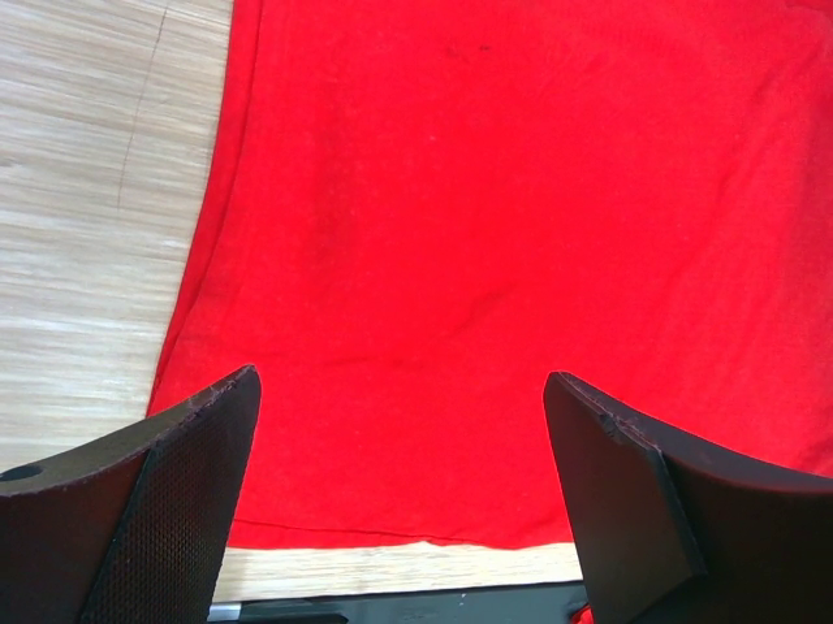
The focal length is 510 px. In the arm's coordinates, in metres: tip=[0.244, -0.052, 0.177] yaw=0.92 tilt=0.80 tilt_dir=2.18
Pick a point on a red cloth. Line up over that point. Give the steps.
Red cloth: pixel (470, 198)
Spot straight below the gripper: (325, 311)
Offset right in the picture: about 0.091 m
Offset up in the picture: about 0.068 m
Picture right, in the arm's axes = (cos(yaw), sin(yaw)) = (cos(0.92), sin(0.92)) = (0.606, 0.796)
Picture up, in the arm's axes = (-sin(yaw), cos(yaw)) = (-0.796, 0.606)
Move = offset right * picture right + offset up * picture up = 0.091 * (0.606, 0.796) + 0.068 * (-0.796, 0.606) = (0.001, 0.114) m
Target = tip + move = (0.244, -0.052) + (0.001, 0.114) = (0.245, 0.062) m
Length of the move = sqrt(0.001^2 + 0.114^2) = 0.114 m
Lined up already (within 0.02 m)? 0.114 >= 0.02, so no
